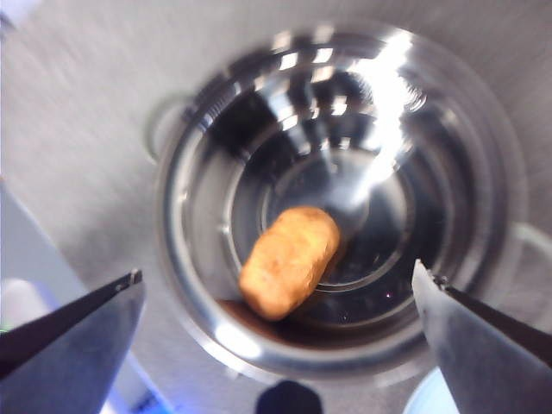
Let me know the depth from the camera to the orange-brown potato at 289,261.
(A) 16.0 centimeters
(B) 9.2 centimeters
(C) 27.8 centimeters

(C)

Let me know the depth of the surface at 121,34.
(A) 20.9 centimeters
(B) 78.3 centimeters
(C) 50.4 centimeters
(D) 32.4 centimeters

(C)

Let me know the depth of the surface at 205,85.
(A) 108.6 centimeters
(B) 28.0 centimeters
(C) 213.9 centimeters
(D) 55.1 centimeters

(B)

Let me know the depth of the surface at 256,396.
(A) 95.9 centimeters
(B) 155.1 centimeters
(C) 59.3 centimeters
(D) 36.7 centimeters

(D)

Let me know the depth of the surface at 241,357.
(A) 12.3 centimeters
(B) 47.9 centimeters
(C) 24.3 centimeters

(C)

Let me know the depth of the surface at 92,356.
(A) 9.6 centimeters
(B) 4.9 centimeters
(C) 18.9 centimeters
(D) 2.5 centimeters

(A)

